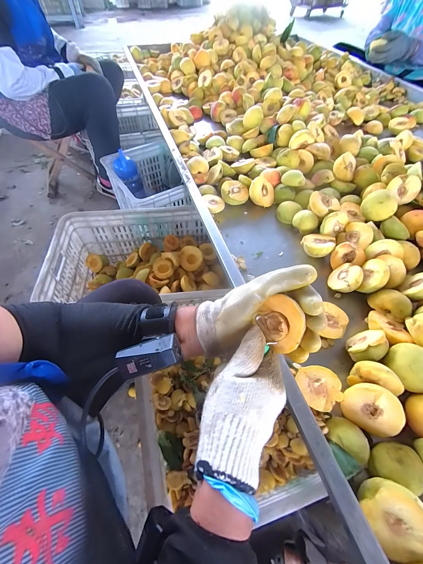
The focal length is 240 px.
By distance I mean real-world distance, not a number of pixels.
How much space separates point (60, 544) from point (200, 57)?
1448 millimetres

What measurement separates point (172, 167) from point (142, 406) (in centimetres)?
97.3

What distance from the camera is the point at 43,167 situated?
1.530 m

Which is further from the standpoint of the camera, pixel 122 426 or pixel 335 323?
pixel 122 426

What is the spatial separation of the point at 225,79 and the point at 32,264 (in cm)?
108.8

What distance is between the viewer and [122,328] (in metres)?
0.289

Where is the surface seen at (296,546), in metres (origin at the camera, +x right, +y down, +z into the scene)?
(0.185, 0.578, 0.529)

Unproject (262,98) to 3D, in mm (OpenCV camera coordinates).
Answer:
(190, -688, 907)

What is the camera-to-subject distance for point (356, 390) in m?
0.317

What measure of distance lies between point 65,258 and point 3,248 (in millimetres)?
612

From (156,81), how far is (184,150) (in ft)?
2.165

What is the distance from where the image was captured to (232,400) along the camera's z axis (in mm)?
217

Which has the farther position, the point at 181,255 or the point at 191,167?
the point at 181,255

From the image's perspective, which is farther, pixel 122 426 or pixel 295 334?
pixel 122 426

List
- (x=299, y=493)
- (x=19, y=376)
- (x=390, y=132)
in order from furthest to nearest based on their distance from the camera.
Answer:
1. (x=390, y=132)
2. (x=299, y=493)
3. (x=19, y=376)

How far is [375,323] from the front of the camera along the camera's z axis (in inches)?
15.02

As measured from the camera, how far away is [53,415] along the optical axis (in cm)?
23.6

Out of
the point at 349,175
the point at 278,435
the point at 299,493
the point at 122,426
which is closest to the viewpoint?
the point at 299,493

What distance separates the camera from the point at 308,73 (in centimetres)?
110.9

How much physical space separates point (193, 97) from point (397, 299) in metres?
1.020

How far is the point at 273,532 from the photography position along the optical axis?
536 mm

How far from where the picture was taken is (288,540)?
21.13 inches

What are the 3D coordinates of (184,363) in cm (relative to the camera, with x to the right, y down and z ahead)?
(-6.5, 19.2, 57.2)
